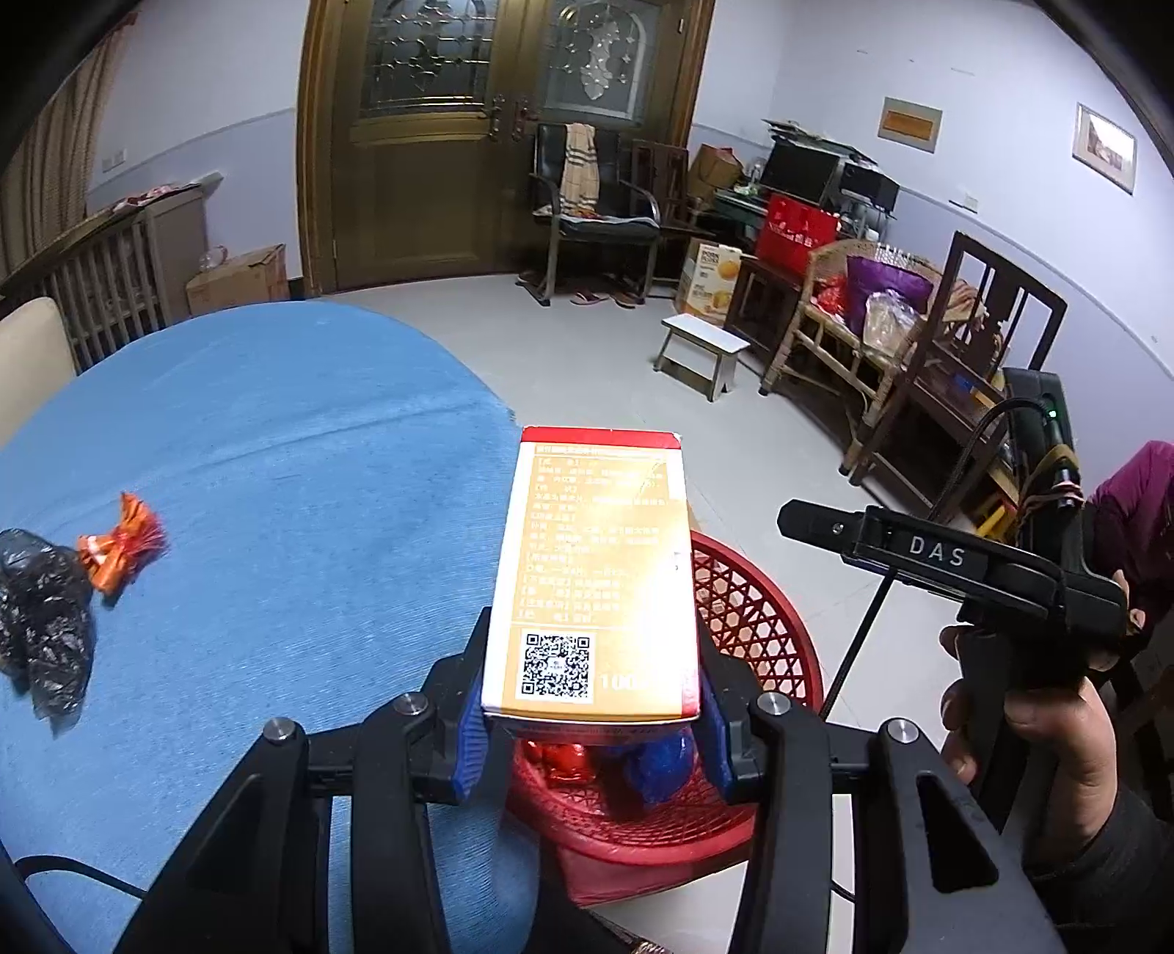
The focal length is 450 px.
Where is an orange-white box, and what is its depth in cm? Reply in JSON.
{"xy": [593, 624], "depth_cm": 9.8}
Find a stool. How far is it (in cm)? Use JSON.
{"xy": [695, 329], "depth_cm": 157.1}
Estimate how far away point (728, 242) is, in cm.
217.6
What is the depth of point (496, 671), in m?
0.091
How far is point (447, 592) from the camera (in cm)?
22.1
